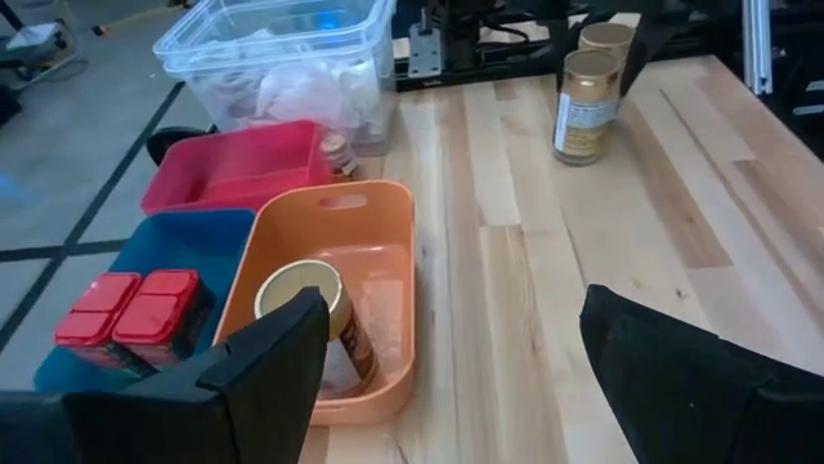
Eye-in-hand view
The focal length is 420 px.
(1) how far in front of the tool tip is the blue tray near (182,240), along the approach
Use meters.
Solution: About 0.323 meters, forward only.
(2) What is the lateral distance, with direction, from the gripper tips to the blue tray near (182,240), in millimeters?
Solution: From here, 265 millimeters to the left.
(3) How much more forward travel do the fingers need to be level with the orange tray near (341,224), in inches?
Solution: About 12.0 inches, forward only.
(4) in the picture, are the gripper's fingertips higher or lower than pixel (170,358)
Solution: In the picture, the gripper's fingertips appear higher than pixel (170,358).
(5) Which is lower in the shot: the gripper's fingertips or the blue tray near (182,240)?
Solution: In the shot, the gripper's fingertips appear lower than the blue tray near (182,240).
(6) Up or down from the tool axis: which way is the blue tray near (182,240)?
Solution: For pointing at the blue tray near (182,240), the required vertical shift in the tool frame is down.
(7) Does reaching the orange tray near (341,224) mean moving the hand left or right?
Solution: From what I can see, left.
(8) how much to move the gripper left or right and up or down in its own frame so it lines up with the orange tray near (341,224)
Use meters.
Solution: The gripper should go 0.087 meters to the left and 0.079 meters down.
